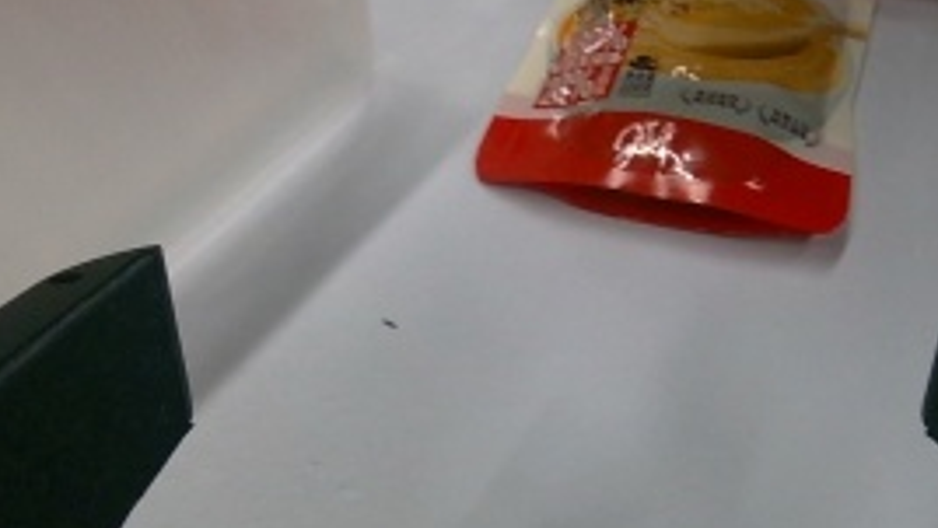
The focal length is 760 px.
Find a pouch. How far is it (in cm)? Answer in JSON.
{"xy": [698, 40], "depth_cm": 19.7}
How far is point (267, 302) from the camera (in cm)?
18.6
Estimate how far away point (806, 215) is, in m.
0.17
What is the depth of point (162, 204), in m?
0.18
